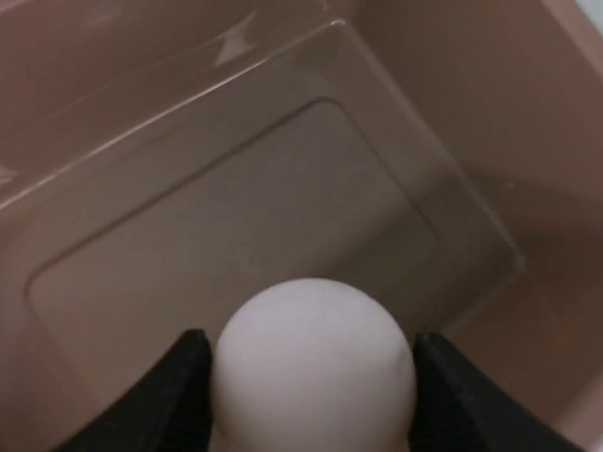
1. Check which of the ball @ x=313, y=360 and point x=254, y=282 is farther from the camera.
The more distant is point x=254, y=282.
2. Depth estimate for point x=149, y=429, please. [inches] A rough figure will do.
Somewhere near 3 in.
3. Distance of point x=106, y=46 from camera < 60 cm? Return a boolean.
true
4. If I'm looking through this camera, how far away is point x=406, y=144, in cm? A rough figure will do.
It's 32 cm away.
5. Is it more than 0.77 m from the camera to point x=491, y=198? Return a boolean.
false
